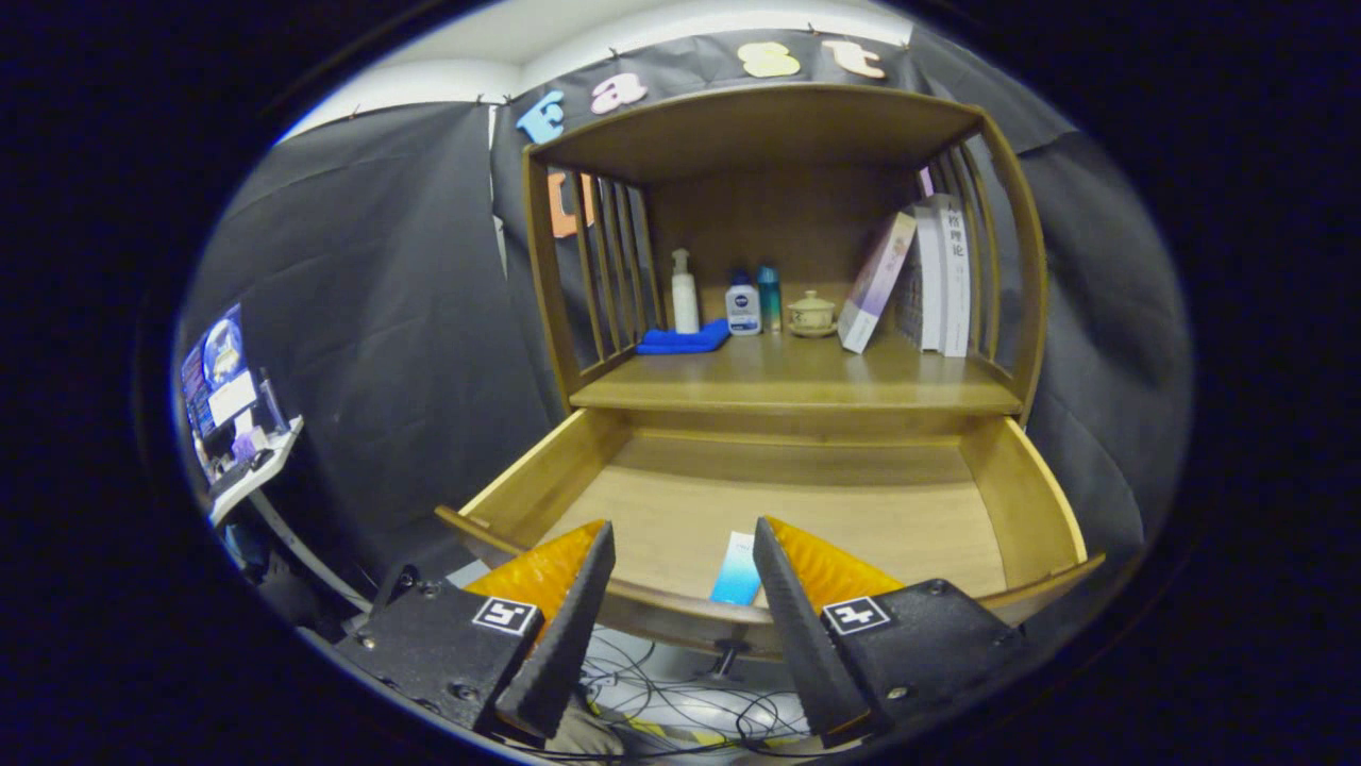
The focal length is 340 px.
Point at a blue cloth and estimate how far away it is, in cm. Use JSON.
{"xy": [702, 342], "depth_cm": 54.8}
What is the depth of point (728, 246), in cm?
59.6
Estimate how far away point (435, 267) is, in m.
0.823
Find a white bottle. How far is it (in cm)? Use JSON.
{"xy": [683, 280], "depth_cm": 60.9}
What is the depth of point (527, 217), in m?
0.321
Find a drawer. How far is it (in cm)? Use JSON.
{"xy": [923, 487], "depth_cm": 30.5}
